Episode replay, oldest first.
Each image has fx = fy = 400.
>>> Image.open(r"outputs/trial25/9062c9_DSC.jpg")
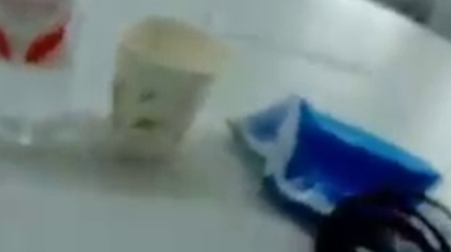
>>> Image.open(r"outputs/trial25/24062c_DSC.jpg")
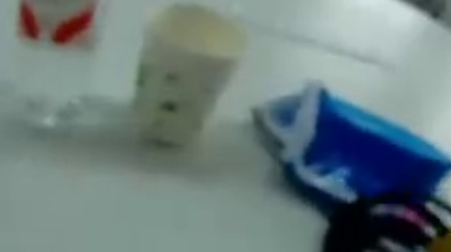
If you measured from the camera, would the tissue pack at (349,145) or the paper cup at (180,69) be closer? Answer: The paper cup
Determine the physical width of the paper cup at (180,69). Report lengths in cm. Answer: 5.3 cm
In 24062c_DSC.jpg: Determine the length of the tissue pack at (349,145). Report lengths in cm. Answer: 15.1 cm
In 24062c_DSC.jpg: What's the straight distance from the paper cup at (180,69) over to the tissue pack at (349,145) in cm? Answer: 13.8 cm
